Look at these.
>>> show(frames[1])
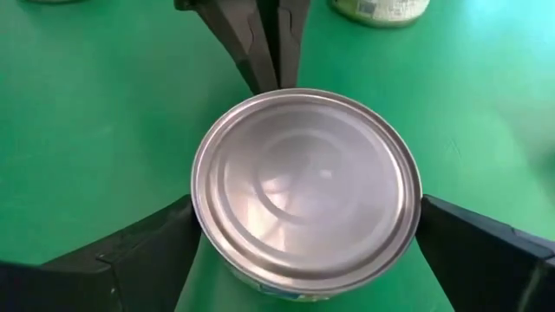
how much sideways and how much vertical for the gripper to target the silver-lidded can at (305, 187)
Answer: 0.001 m left, 0.010 m up
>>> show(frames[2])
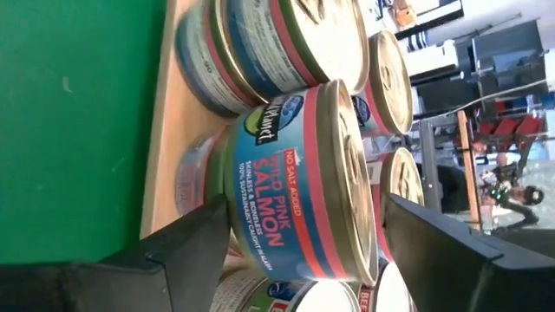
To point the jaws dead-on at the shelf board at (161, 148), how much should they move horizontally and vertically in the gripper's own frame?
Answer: 0.075 m left, 0.007 m up
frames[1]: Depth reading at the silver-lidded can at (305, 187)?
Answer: ~0.101 m
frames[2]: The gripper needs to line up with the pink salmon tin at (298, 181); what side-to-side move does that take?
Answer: 0.005 m left
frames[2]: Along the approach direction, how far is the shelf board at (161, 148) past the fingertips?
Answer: ~0.044 m
